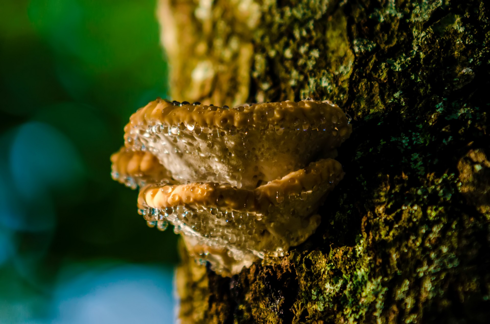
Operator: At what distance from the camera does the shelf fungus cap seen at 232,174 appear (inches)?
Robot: That's 4.9 in.
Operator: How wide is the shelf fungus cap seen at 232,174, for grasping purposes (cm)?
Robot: It's about 7.0 cm across.
